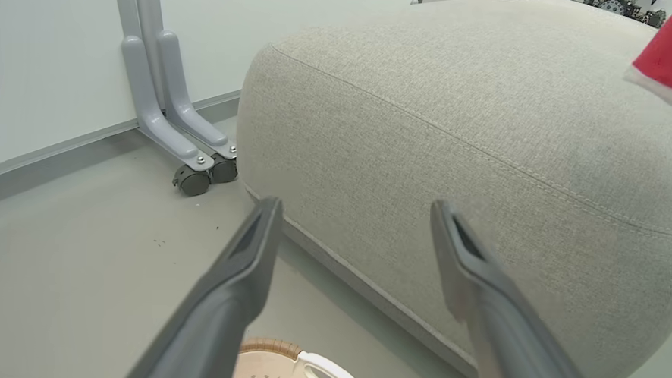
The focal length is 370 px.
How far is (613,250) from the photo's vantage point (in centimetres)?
28.3

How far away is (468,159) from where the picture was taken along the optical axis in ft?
1.095

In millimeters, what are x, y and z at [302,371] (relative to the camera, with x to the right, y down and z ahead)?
(-31, 170, 343)

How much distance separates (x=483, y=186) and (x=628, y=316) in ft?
0.509

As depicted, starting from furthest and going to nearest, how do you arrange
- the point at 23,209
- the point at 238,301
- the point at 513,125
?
the point at 23,209, the point at 513,125, the point at 238,301

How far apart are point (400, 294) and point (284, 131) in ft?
0.775

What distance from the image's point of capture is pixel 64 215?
62.0 centimetres

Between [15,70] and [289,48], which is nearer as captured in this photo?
[289,48]

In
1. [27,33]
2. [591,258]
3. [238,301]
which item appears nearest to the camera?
[238,301]

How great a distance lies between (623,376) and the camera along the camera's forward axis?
1.052 ft

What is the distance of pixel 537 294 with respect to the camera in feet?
1.023

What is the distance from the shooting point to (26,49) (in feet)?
1.780

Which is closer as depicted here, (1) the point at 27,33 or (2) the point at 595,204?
(2) the point at 595,204

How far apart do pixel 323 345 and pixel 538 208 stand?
338mm

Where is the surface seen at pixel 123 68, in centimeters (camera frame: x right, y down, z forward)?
(-38.3, -21.7, 66.8)

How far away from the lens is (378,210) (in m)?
0.394

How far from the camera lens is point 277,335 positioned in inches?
20.01

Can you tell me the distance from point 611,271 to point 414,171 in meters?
0.181

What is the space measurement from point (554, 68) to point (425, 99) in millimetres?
188

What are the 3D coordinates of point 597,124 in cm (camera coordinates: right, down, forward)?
(25.1, -6.2, 34.4)

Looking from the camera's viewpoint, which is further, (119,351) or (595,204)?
(119,351)

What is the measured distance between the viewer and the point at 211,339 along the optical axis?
0.218 ft

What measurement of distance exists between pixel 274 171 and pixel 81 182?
1.429 ft
